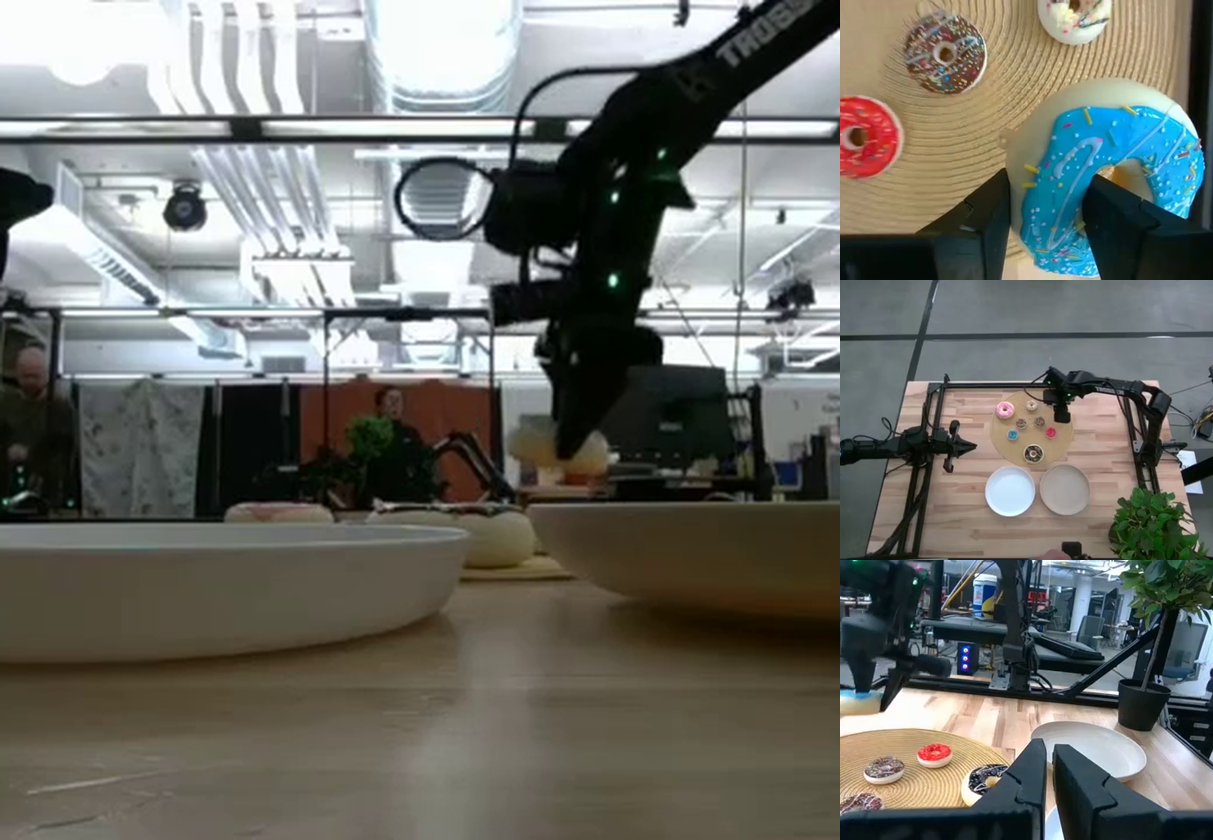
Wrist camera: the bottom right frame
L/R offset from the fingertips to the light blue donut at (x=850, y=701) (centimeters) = left by 26.4
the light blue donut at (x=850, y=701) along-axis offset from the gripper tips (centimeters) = 27.0
